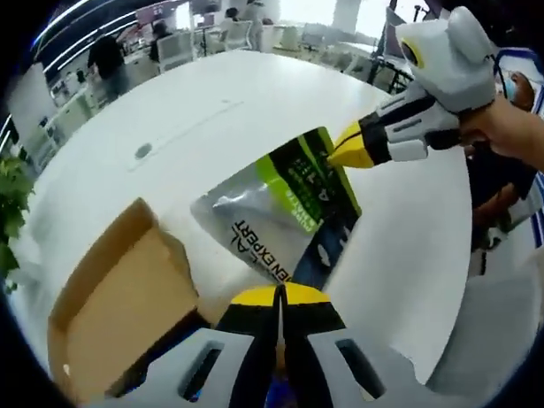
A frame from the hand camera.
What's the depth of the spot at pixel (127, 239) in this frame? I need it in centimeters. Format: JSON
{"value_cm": 17.5}
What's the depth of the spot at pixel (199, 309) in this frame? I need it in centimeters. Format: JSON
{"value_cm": 16.2}
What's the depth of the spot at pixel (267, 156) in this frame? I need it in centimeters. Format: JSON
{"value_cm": 14.8}
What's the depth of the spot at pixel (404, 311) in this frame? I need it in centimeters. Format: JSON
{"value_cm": 15.1}
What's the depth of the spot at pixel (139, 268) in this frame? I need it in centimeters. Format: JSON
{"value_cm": 16.9}
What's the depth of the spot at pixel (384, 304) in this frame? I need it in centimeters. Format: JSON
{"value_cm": 16.0}
